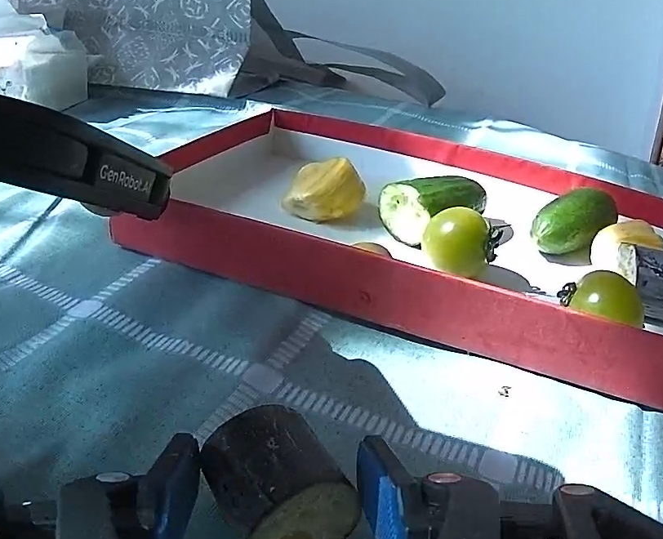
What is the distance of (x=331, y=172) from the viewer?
1.079ft

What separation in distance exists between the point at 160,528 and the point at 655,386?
0.200 metres

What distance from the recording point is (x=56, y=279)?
0.267 meters

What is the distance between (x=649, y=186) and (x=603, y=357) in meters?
0.347

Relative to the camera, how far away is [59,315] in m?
0.241

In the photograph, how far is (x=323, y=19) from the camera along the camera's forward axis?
79.3cm

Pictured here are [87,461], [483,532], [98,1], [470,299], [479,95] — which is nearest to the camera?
[483,532]

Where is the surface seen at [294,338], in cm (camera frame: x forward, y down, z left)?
(24.6, 2.8, 1.5)

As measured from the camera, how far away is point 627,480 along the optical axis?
18.8 cm

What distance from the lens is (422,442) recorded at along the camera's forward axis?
202 mm

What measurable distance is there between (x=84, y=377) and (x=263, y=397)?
67 millimetres

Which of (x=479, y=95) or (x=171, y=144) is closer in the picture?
(x=171, y=144)

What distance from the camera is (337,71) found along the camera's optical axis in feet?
2.161

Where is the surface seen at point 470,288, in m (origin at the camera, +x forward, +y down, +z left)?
(0.228, 0.007, -0.053)

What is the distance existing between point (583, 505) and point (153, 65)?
0.568 metres

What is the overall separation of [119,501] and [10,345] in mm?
162

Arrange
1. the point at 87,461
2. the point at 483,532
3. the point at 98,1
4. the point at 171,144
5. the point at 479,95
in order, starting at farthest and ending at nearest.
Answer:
the point at 479,95, the point at 98,1, the point at 171,144, the point at 87,461, the point at 483,532

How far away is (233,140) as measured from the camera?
390mm

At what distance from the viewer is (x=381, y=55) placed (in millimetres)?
605

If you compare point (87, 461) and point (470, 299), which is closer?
point (87, 461)

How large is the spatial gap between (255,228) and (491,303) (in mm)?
101

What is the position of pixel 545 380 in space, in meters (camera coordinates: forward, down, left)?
(0.234, 0.044, -0.087)

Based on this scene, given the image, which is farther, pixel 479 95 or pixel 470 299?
pixel 479 95
